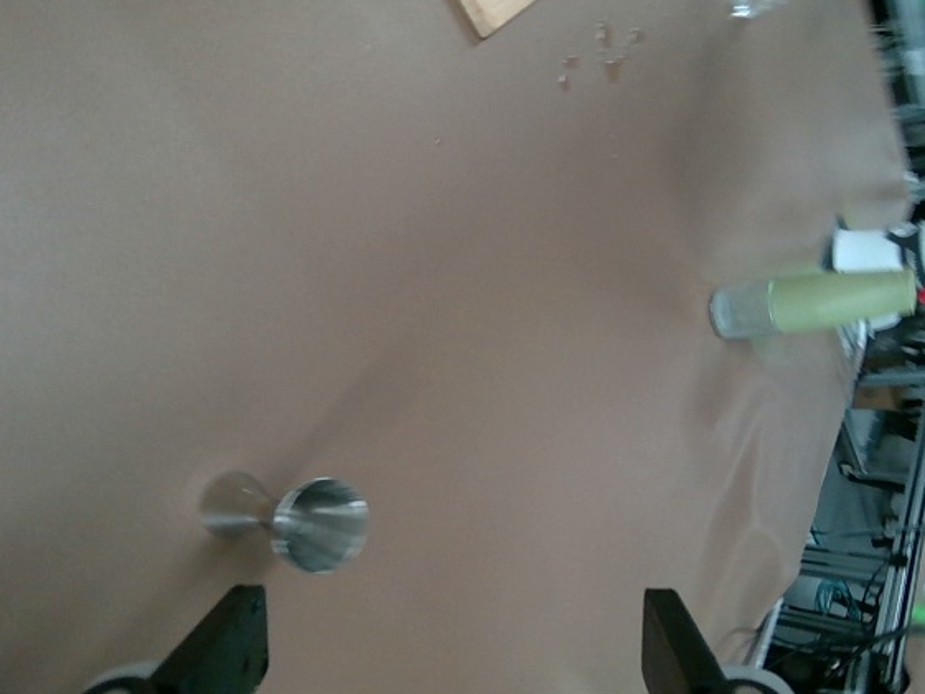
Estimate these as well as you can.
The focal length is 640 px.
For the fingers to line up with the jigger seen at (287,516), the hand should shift 9.8 cm left.
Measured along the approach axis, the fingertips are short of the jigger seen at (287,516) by 15.9 cm.
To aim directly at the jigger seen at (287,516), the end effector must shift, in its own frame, down.
